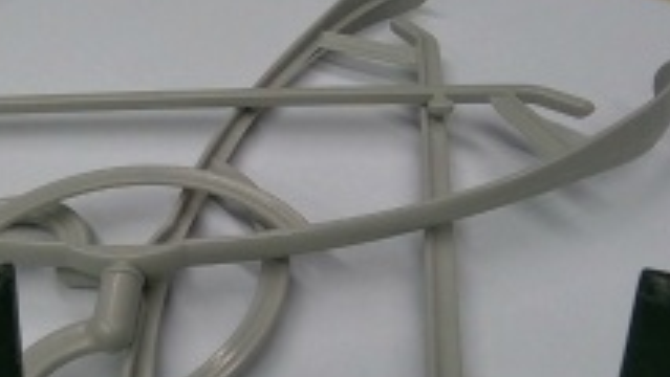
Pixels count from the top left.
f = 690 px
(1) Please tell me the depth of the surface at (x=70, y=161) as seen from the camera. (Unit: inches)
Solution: 11.1
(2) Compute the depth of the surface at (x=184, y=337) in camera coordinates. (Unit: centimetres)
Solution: 21.7
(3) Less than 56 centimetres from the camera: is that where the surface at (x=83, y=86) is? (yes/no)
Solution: yes
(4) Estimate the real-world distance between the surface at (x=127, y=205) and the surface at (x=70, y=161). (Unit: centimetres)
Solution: 4.1
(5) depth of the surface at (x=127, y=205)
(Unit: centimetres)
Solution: 26.3
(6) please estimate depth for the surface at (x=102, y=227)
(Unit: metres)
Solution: 0.254
